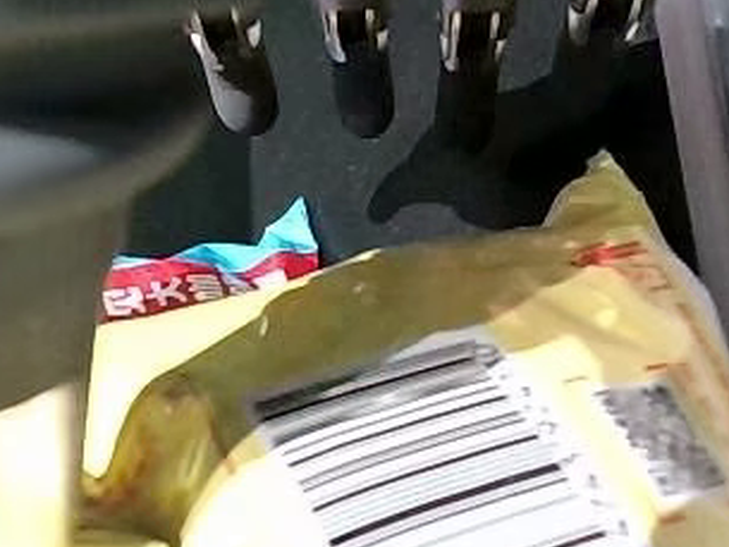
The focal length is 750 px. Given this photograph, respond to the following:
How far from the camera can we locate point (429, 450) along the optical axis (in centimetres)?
9.0

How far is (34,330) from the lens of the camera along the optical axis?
0.065 metres

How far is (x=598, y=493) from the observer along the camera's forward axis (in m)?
0.090

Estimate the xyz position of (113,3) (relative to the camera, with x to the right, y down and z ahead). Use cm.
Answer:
(-1.7, -1.8, 5.1)

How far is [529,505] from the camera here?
88mm

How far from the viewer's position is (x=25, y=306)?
2.46 inches

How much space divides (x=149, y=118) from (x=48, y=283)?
0.016m

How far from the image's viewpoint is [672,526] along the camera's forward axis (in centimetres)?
8.9

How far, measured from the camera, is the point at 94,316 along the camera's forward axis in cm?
7.1

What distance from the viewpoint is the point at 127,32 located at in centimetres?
5.3

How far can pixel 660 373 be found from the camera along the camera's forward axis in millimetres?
102

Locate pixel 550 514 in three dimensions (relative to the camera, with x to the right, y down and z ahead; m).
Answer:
(0.022, 0.028, 0.087)

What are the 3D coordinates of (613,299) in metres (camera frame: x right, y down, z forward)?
(0.036, 0.004, 0.110)

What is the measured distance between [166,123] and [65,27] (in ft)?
0.038
